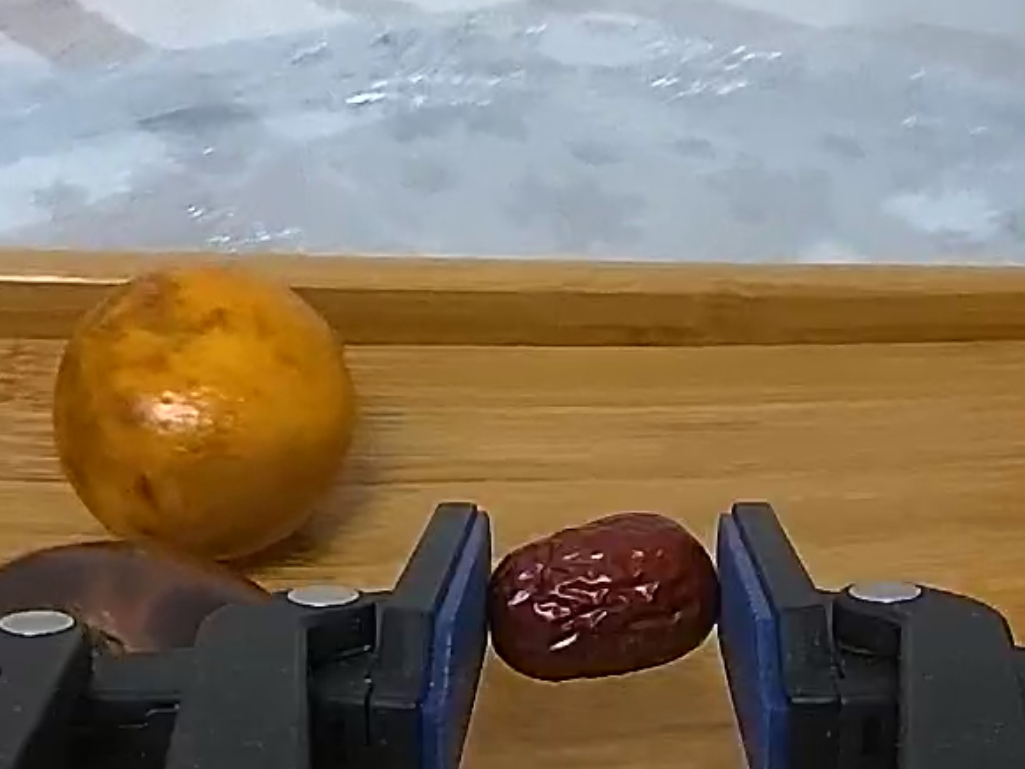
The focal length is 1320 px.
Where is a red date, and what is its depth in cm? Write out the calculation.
Pixel: (622, 591)
Edges: (584, 523), (618, 672)
Size in the image = sqrt((618 - 584)^2 + (672 - 523)^2) = 153 px
True size: about 1.7 cm
Distance from the camera = focal length * true size / size in the image = 1320 * 1.7 / 153 = 14.7 cm
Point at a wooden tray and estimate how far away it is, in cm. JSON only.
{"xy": [928, 425], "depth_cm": 30.6}
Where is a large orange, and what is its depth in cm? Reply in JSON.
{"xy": [200, 409], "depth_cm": 20.9}
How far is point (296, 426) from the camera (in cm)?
21.8
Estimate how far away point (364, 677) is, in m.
0.103
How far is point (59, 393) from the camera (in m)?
0.216
